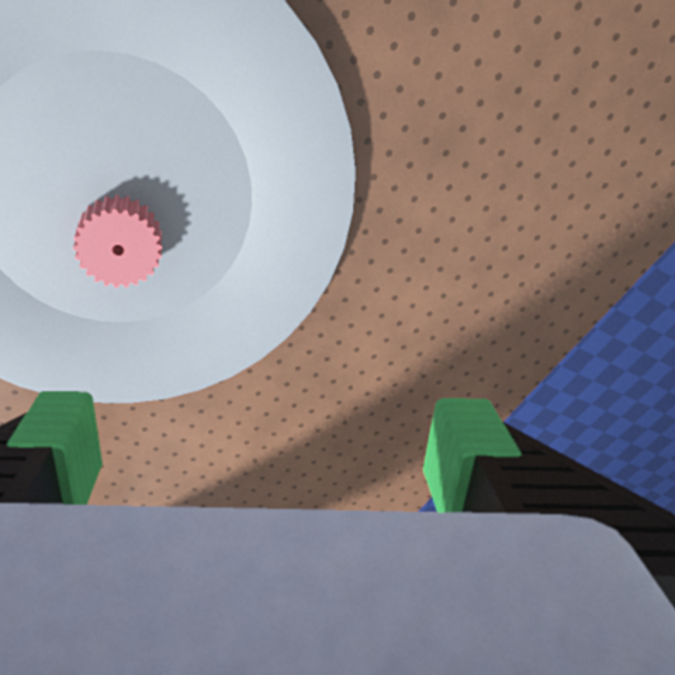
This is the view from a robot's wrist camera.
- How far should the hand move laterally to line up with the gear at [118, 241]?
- left 3.1 in
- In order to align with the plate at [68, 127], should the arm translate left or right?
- left
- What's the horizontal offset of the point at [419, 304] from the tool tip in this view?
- right 4.1 in
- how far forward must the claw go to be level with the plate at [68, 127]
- around 8.3 in
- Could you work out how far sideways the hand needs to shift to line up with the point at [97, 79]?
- left 3.3 in
